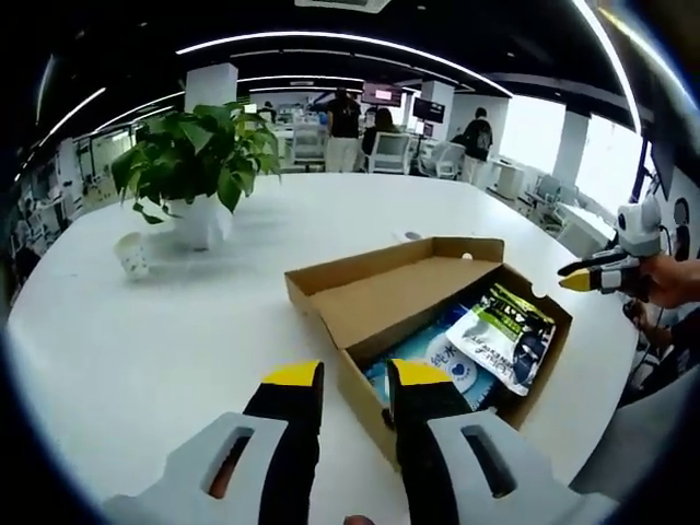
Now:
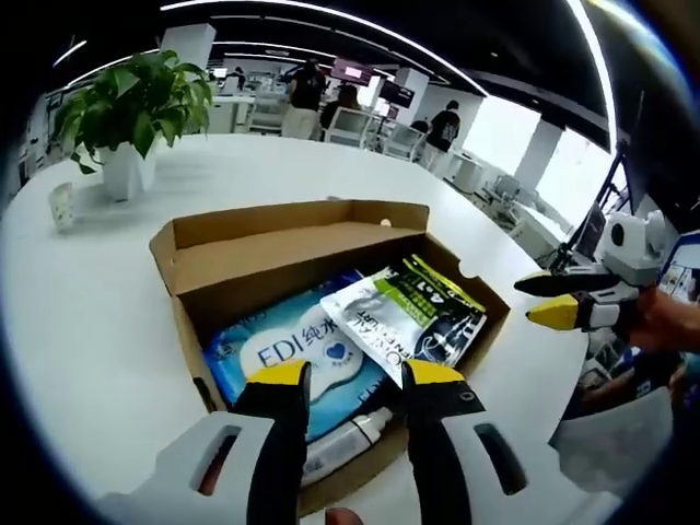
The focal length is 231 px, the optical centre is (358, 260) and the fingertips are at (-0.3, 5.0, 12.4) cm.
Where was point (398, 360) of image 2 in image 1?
[503, 368]
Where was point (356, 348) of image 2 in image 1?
[473, 365]
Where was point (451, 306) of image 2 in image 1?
[530, 323]
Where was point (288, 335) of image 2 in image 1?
[421, 363]
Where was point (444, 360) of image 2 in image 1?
[532, 365]
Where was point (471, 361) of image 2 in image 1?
[549, 363]
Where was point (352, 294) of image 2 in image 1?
[464, 325]
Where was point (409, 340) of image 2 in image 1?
[508, 353]
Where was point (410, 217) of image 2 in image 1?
[489, 251]
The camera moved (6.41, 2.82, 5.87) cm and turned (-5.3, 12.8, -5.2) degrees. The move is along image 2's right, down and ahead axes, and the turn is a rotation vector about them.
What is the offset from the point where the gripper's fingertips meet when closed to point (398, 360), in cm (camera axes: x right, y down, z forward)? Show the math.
In image 1: (503, 368)
Lens distortion: too large to triangulate
Estimated depth: about 16.5 cm
Right of the camera: about 3.0 cm
Down from the camera: about 7.7 cm
From the fingertips = (right, down, depth) - fingertips = (3.0, 7.7, 16.5) - (-0.3, 5.0, 12.4) = (3.3, 2.7, 4.1) cm
Would closing now pinch that exact spot? no
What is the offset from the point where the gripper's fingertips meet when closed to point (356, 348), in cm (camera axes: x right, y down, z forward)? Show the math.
In image 1: (473, 365)
Lens distortion: too large to triangulate
Estimated depth: about 18.4 cm
Right of the camera: about -0.2 cm
Down from the camera: about 7.3 cm
From the fingertips = (right, down, depth) - fingertips = (-0.2, 7.3, 18.4) - (-0.3, 5.0, 12.4) = (0.1, 2.3, 6.0) cm
Would closing now pinch that exact spot? no
